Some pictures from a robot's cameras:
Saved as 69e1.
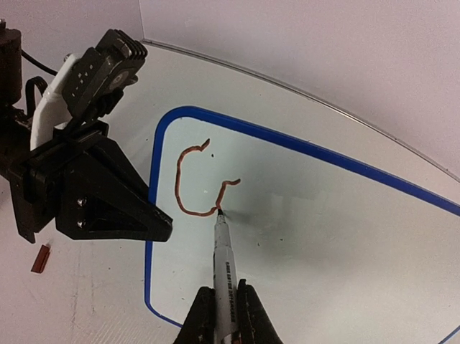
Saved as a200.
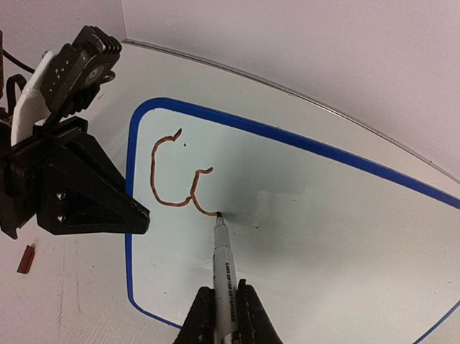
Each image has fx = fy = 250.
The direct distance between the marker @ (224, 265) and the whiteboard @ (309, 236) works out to 6.5 cm.
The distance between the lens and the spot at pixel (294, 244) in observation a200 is 14.6 cm.
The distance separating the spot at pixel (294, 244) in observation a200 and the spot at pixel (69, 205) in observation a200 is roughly 15.6 cm.
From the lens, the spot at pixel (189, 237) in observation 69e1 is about 16.4 cm away.
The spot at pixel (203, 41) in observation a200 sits 52.0 cm from the camera.
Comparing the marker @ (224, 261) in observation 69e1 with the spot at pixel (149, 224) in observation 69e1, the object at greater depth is the spot at pixel (149, 224) in observation 69e1.
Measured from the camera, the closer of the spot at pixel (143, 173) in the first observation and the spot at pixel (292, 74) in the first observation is the spot at pixel (143, 173) in the first observation.
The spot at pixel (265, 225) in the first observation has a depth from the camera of 14.3 cm.
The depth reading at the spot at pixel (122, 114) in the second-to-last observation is 41.9 cm.
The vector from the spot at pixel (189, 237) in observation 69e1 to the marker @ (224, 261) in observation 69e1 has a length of 6.3 cm.
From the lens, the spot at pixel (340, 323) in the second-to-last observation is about 16.1 cm away.
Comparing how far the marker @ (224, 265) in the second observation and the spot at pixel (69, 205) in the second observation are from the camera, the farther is the spot at pixel (69, 205) in the second observation.
